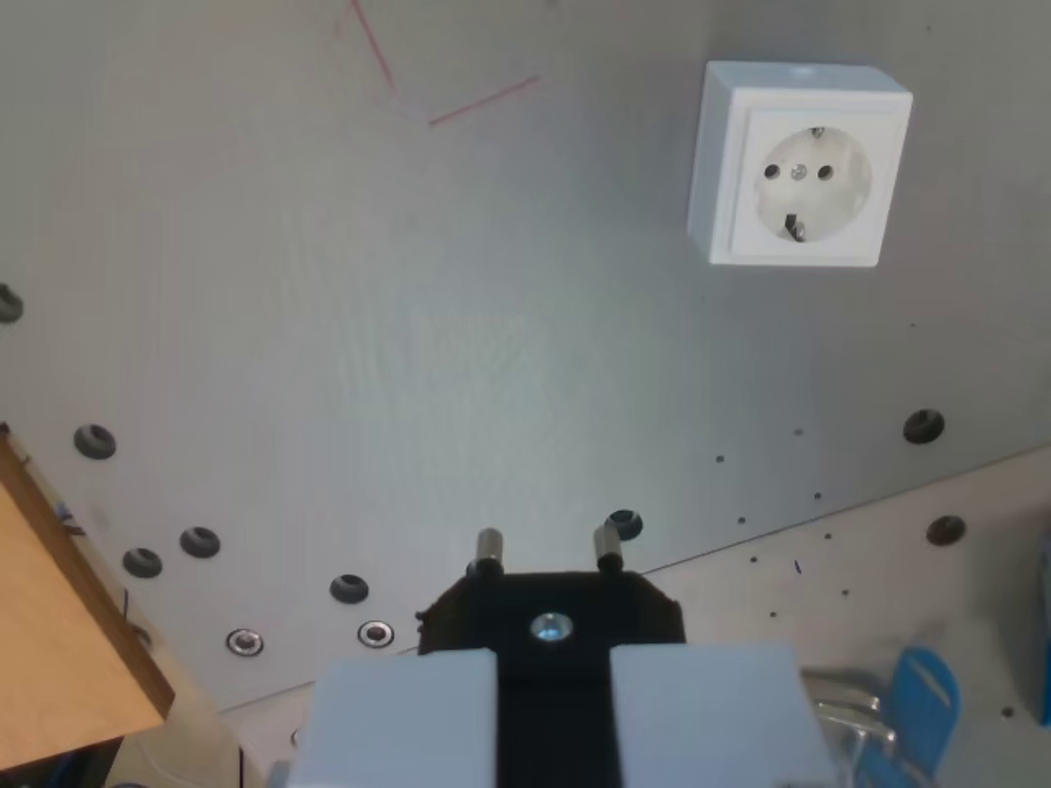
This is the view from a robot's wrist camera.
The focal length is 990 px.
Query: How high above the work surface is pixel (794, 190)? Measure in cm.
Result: approximately 3.4 cm
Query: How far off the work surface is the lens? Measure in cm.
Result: approximately 38.3 cm
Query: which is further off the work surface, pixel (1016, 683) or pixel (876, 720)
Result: pixel (876, 720)
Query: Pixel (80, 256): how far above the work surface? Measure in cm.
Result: approximately 0.0 cm
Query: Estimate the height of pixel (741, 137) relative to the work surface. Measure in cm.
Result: approximately 4.8 cm
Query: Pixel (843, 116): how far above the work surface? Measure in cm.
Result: approximately 5.1 cm
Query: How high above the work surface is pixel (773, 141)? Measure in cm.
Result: approximately 5.1 cm
